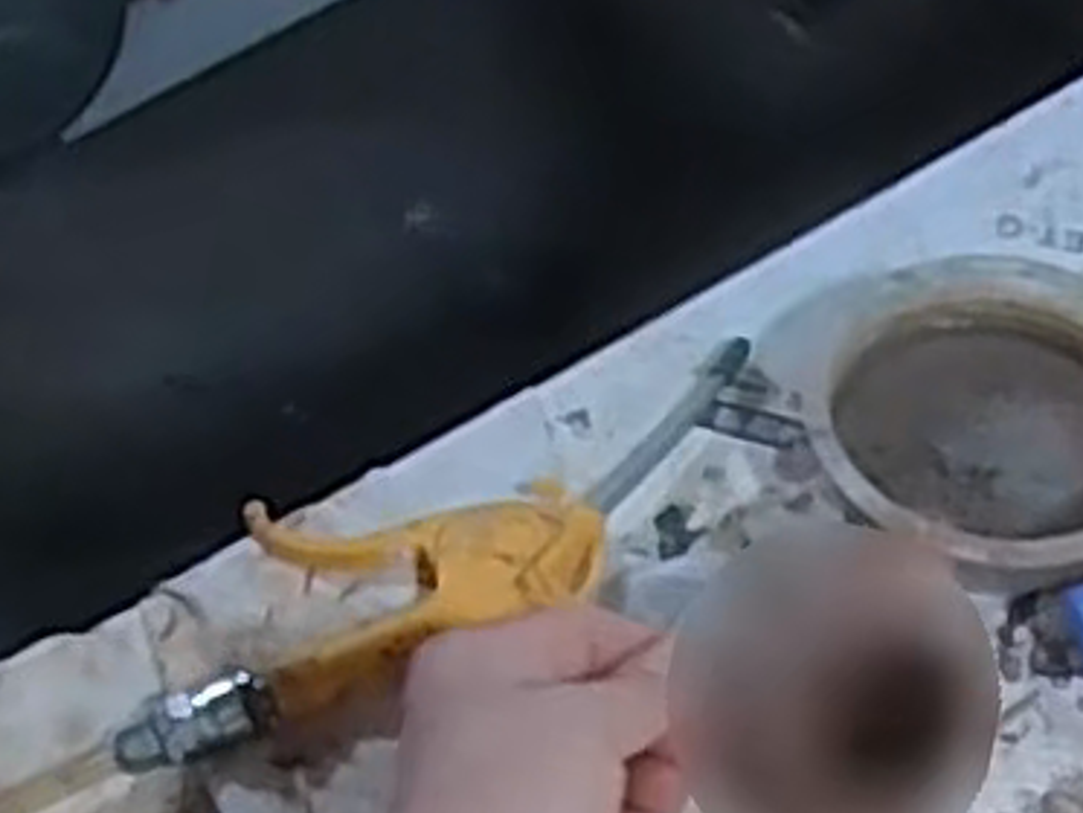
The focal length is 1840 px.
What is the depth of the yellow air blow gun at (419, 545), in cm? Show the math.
Edge pixels: (109, 752), (749, 346)
True span ≈ 26.0 cm
Span in the image = √((749 − 109)² + (752 − 346)²) = 758 px
Depth = focal length × true span ÷ span in the image = 1840 × 26.0 ÷ 758 = 63.1 cm
